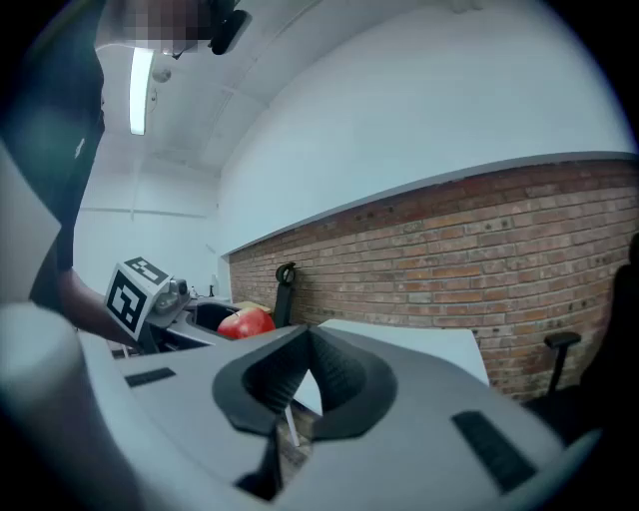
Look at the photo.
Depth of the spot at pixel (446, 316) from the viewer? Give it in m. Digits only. 0.537
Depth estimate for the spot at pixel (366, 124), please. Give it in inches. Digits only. 24.8
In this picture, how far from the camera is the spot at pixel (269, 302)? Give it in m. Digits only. 1.410
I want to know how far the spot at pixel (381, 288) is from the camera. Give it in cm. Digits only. 75.1
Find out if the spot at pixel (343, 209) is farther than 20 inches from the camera Yes
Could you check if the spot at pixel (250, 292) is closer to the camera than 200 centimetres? Yes
